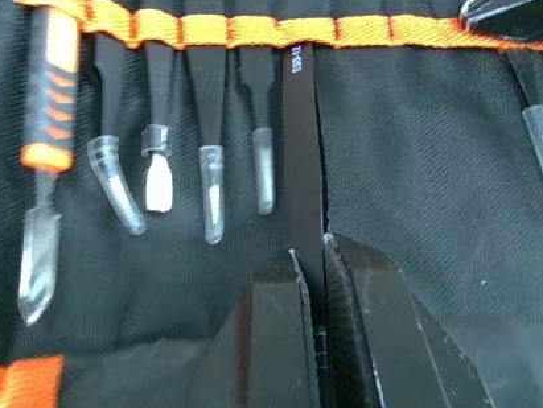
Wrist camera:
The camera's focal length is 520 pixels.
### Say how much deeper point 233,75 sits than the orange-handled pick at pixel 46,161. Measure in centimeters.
2.6 cm

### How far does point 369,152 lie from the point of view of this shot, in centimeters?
14.2 cm

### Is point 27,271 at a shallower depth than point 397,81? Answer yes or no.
Yes

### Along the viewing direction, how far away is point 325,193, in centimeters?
11.5 cm

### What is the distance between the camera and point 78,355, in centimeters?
11.3 cm

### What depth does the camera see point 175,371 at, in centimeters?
11.2 cm

